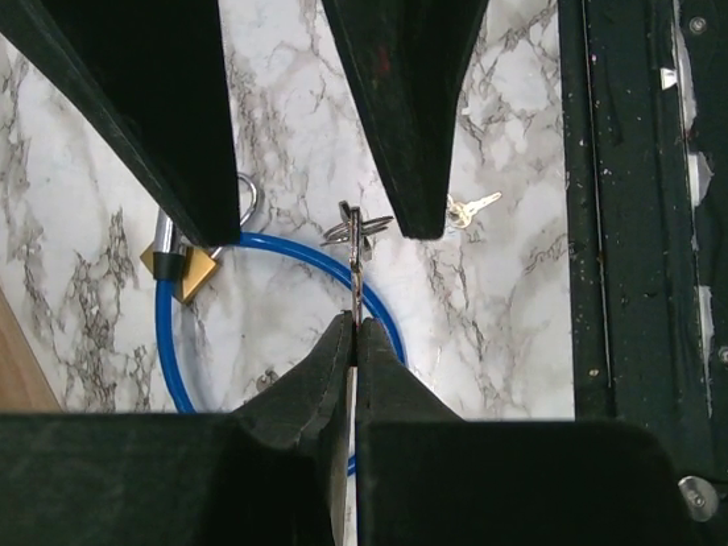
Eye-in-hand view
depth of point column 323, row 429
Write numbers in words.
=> Seventy-three millimetres
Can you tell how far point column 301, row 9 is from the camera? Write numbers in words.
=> Four hundred thirty-seven millimetres
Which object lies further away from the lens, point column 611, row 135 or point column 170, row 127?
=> Point column 611, row 135
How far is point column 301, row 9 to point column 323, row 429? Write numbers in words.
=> Four hundred forty-two millimetres
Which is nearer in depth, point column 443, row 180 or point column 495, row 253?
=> Point column 443, row 180
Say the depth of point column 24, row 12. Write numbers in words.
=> Eighty-four millimetres
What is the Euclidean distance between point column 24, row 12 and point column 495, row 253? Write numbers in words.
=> Three hundred forty-four millimetres
